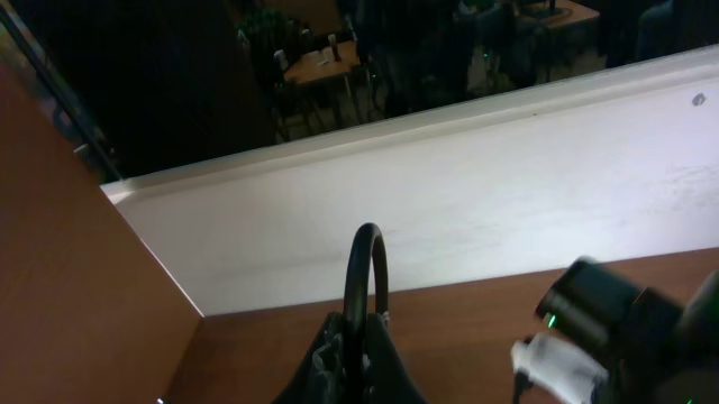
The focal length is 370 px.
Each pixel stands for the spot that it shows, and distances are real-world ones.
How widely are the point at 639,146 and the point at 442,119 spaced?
33.7 cm

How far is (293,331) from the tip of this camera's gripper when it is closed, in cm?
78.7

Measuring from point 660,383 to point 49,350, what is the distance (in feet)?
2.527

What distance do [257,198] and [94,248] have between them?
1.034 feet

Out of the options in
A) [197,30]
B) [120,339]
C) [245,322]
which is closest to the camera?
[120,339]

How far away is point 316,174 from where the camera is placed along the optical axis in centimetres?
67.8

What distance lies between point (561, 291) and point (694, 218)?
0.618m

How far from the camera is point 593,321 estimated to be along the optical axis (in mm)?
274

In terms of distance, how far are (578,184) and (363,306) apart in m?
0.694

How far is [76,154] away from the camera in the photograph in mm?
682

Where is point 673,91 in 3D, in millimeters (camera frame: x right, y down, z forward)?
(482, -172, 556)

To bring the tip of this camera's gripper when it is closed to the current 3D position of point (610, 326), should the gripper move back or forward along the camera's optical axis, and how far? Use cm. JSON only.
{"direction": "forward", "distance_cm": 17.0}

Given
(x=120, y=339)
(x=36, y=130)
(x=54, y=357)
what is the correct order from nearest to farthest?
(x=54, y=357) < (x=36, y=130) < (x=120, y=339)

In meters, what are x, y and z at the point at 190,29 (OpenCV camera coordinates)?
(-0.369, -0.375, 0.783)

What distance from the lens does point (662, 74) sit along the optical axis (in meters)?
0.547

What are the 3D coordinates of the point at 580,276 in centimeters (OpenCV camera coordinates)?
(17.4, 5.9, 28.8)

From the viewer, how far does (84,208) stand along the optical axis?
674 mm

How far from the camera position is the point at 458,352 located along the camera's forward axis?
26.73 inches

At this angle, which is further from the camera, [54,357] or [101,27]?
[101,27]

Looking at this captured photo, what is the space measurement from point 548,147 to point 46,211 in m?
0.854

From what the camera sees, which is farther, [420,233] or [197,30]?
[197,30]

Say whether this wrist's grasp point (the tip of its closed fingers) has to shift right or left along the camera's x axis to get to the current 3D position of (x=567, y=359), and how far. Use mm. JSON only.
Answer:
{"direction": "right", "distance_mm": 204}

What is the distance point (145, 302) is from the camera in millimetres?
774

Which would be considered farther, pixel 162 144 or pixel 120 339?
pixel 162 144

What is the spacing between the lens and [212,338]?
2.859ft

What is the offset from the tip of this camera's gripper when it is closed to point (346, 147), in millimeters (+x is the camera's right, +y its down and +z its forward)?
(-24, -132, 554)

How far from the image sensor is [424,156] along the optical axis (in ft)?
2.112
